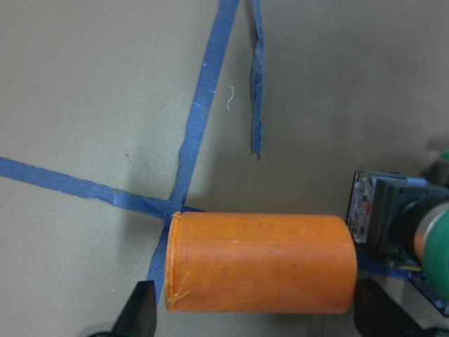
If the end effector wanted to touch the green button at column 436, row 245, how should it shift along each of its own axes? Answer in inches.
Right by 2.1 inches; up by 1.6 inches; back by 2.1 inches.
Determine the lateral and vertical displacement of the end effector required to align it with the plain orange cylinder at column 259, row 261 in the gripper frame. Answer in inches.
Right by 0.1 inches; up by 0.8 inches.
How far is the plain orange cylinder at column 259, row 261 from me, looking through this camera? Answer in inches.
Approx. 5.4 inches.
